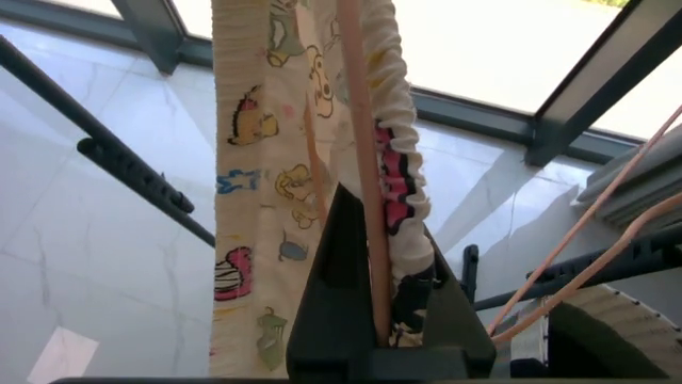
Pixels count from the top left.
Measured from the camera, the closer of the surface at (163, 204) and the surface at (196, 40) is the surface at (163, 204).
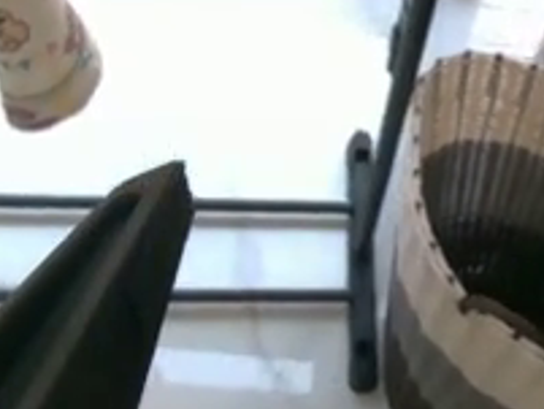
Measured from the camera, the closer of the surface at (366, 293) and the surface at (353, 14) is the surface at (366, 293).
